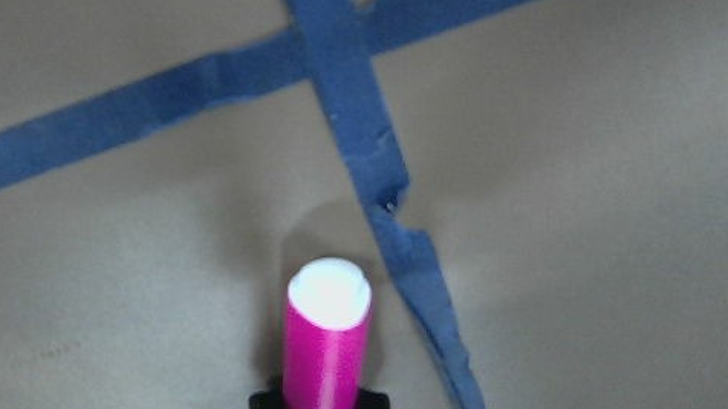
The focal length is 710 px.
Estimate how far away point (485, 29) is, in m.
0.111
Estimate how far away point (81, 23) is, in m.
0.108
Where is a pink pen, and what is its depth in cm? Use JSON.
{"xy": [329, 296], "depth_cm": 12.9}
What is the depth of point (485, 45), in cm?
11.2
